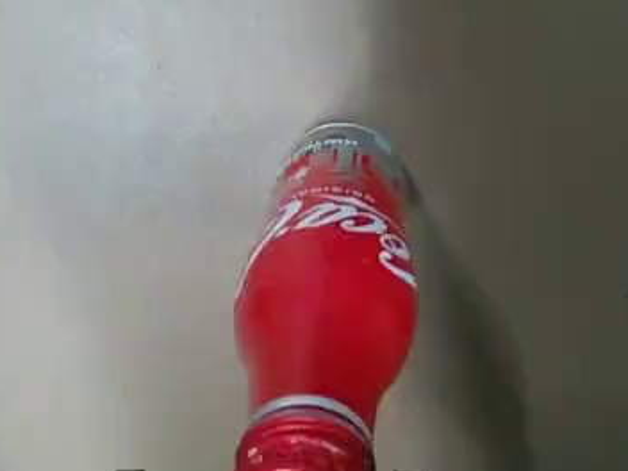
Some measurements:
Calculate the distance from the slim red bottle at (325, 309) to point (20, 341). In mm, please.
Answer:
233
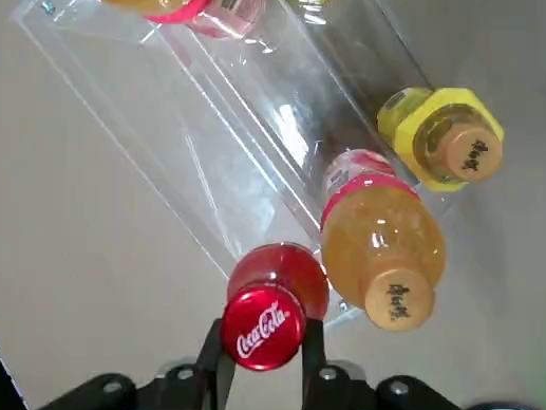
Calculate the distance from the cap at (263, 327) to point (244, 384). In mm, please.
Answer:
473
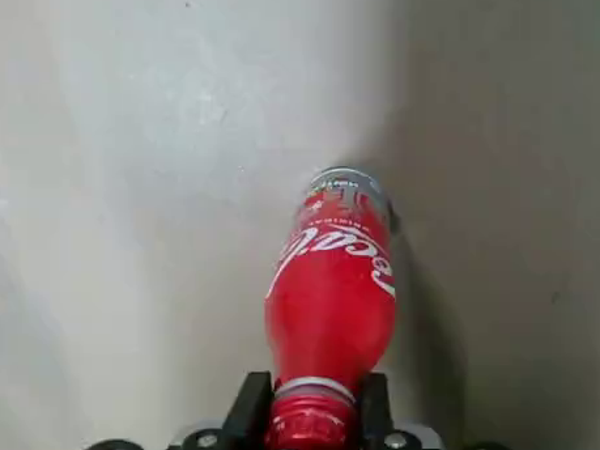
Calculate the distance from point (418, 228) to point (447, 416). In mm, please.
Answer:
146
